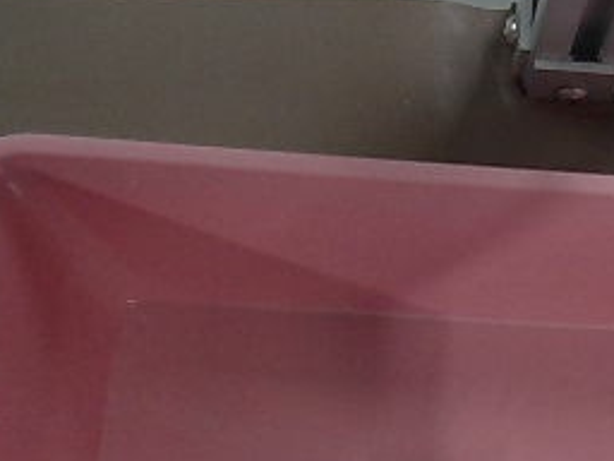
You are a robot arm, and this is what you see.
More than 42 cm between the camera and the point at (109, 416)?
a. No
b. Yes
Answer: a.
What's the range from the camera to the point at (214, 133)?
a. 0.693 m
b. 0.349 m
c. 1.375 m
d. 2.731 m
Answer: b.
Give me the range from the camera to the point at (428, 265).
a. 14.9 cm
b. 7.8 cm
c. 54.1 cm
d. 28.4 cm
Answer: d.
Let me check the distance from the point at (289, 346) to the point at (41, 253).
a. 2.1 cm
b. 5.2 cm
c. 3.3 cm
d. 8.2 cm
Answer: d.
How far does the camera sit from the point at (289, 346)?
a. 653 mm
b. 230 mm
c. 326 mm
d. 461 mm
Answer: c.
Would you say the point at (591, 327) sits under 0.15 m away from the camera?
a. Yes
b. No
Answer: b.
